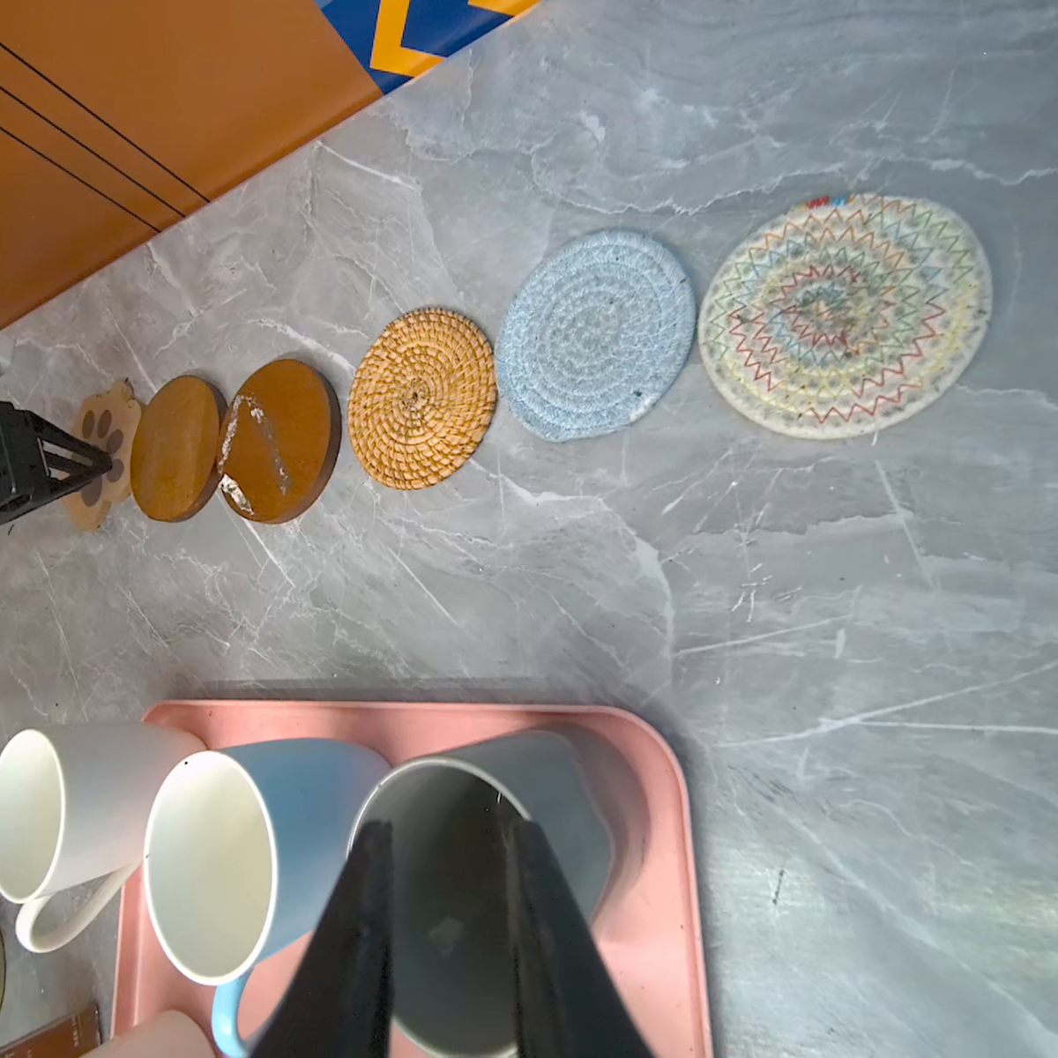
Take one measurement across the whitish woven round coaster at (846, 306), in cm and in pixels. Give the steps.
Real size ≈ 10.2 cm
Edge pixels: (795, 209), (898, 421)
Size in the image = √((898 - 795)² + (421 - 209)²) = 236 px
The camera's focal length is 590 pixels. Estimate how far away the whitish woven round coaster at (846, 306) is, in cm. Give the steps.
Depth = focal length · real size / size in the image = 590 · 10.2 / 236 = 25.5 cm
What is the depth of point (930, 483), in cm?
23.5
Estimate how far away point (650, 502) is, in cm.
28.8
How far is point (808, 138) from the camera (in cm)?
28.0
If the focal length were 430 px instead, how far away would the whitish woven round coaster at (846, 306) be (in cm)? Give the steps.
Depth = focal length · real size / size in the image = 430 · 10.2 / 236 = 18.6 cm
